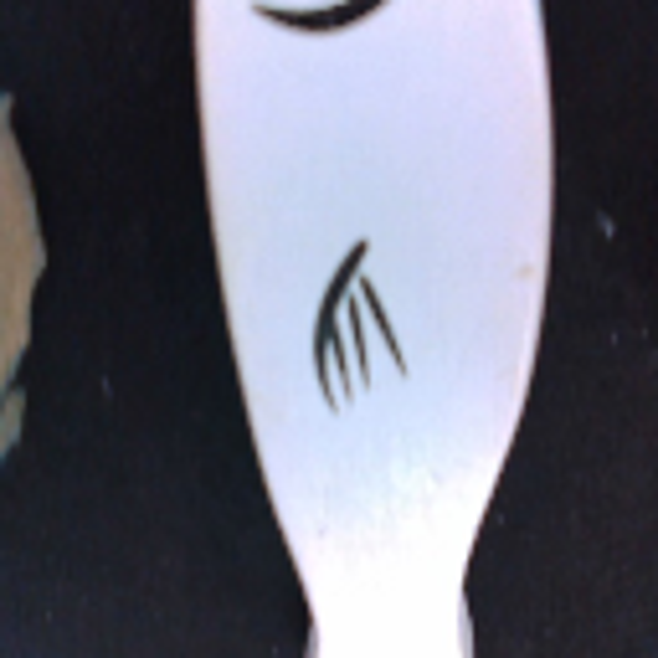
### Estimate depth: the spot at pixel (89, 521). I need it in inches. Number only.
3.3

